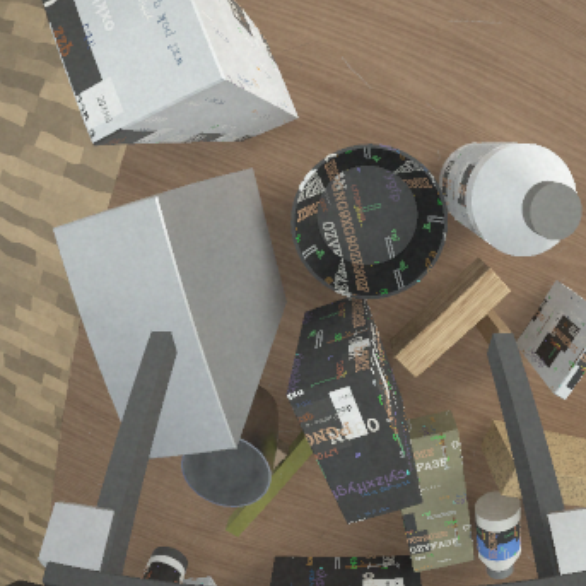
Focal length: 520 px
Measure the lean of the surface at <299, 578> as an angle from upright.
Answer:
0 deg
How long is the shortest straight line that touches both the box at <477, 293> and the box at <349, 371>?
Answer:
0.7 cm
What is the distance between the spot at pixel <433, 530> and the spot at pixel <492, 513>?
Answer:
6.0 cm
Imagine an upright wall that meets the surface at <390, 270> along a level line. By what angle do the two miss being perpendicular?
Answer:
67 deg
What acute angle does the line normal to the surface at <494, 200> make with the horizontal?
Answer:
35 deg
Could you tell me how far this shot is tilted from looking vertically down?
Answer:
18 deg
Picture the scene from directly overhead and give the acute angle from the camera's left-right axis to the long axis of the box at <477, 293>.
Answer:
47 deg
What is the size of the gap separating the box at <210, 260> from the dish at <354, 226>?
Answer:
2.3 cm
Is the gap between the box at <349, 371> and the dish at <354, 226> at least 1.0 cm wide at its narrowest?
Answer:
no
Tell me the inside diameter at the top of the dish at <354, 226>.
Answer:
10.7 cm
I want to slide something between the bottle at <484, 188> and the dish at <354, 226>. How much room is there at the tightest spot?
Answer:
0.4 cm
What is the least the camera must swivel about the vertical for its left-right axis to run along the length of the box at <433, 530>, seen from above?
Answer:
76 deg
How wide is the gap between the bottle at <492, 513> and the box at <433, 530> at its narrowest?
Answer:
0.7 cm
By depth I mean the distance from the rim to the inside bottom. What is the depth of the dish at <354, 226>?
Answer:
3.8 cm
